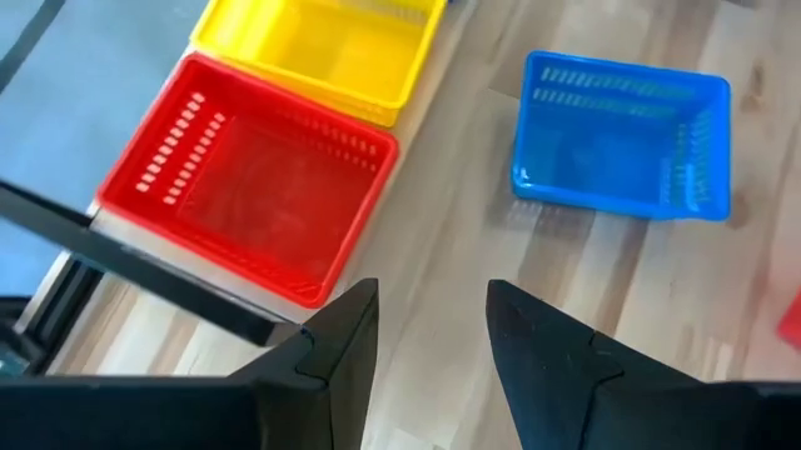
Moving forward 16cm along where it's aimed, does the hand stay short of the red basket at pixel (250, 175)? yep
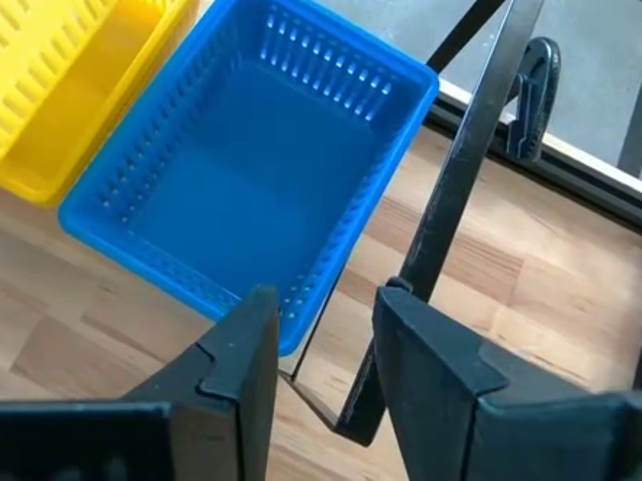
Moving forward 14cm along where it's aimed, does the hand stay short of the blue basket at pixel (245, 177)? yep
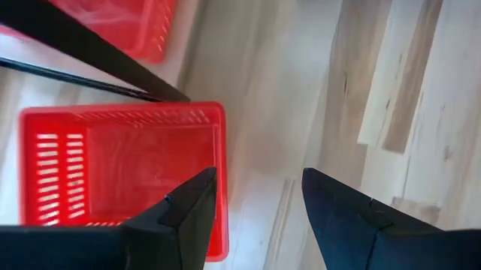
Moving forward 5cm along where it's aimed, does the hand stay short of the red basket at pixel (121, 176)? yep
